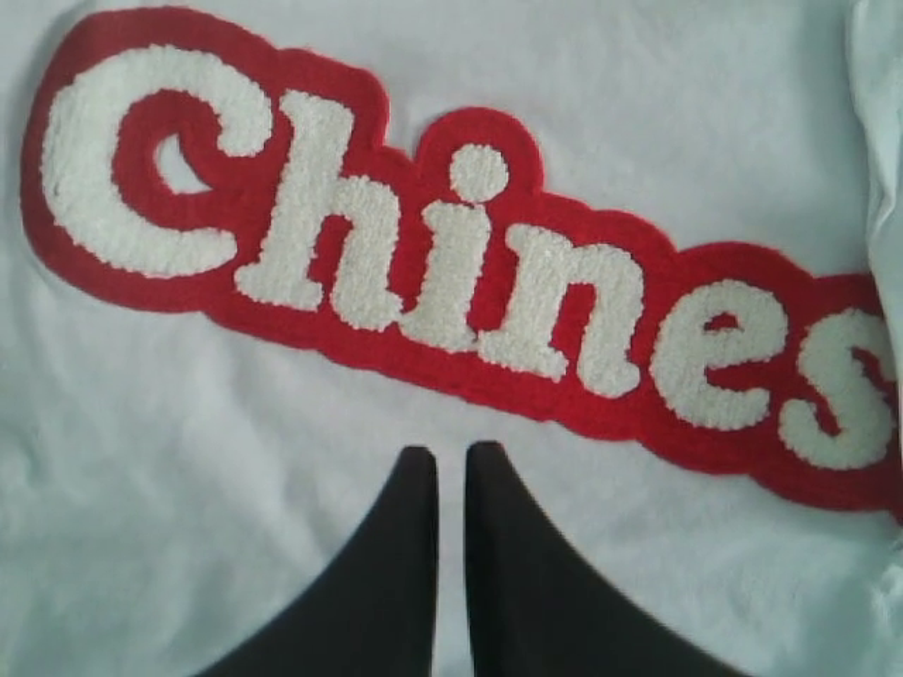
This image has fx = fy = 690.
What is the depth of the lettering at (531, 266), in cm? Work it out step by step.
True size ≈ 25.7 cm
Endpoints: (31, 121), (891, 371)
Size in the image = sqrt((891 - 31)^2 + (371 - 121)^2) = 896 px
Distance from the camera = focal length * true size / size in the image = 690 * 25.7 / 896 = 19.8 cm
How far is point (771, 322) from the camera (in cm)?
20.6
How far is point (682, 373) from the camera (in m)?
0.208
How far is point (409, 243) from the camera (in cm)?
21.2
